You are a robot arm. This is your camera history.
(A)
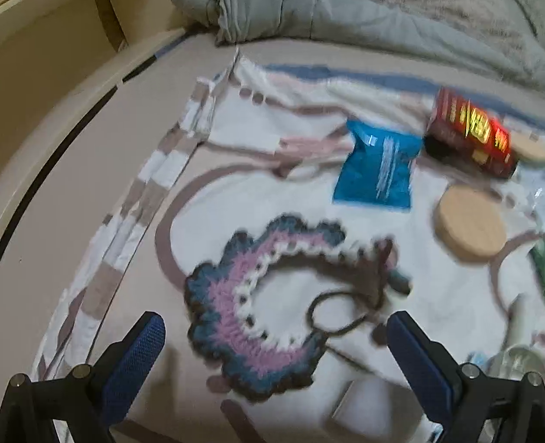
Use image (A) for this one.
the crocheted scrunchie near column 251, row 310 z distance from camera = 12.8 cm
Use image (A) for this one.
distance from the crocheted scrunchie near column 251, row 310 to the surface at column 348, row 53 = 46.9 cm
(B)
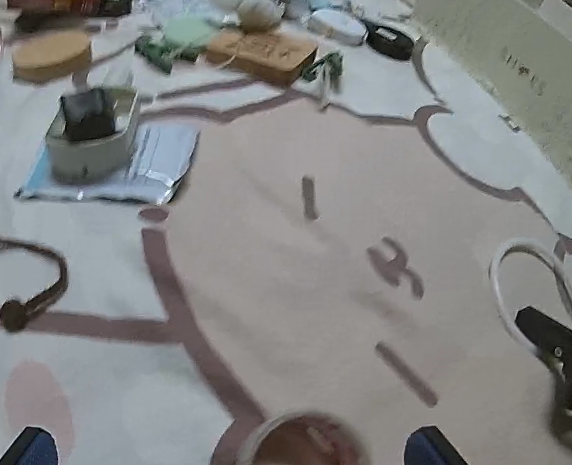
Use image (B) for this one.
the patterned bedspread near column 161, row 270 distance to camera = 18.2 cm
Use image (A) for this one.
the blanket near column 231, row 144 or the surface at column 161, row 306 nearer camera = the surface at column 161, row 306
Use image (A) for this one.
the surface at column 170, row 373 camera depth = 12.6 cm
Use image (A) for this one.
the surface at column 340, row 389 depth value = 12.3 cm
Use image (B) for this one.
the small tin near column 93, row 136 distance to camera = 19.2 cm
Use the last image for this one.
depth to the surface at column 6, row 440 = 11.8 cm
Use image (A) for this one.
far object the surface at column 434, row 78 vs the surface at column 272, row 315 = the surface at column 434, row 78
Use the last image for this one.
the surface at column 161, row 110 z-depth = 25.9 cm
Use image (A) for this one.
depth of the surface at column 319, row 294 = 15.4 cm
